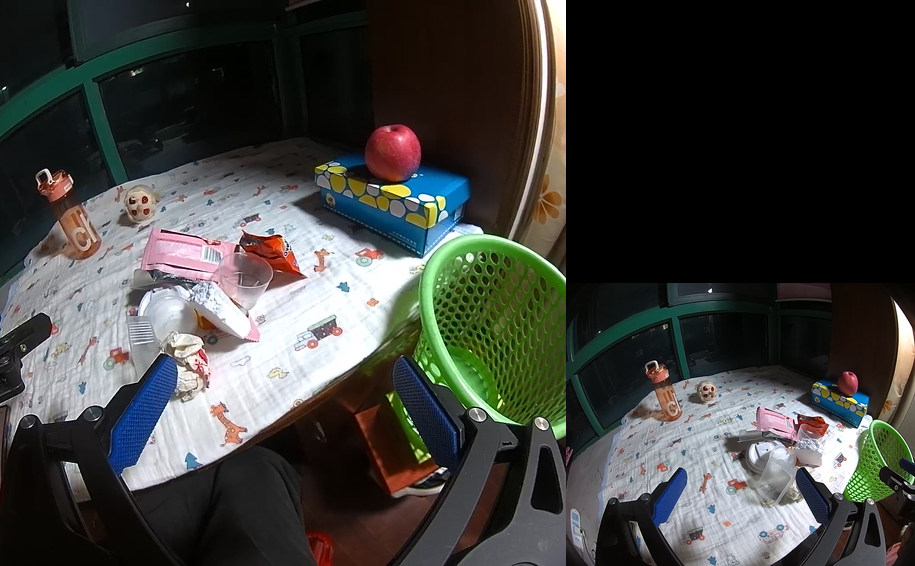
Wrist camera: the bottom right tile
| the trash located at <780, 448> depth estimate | 26.7 centimeters |
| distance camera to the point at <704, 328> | 52.6 centimeters |
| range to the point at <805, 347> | 62.7 centimeters |
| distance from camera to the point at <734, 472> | 29.2 centimeters |
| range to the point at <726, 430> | 40.1 centimeters |
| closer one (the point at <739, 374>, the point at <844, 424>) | the point at <844, 424> |
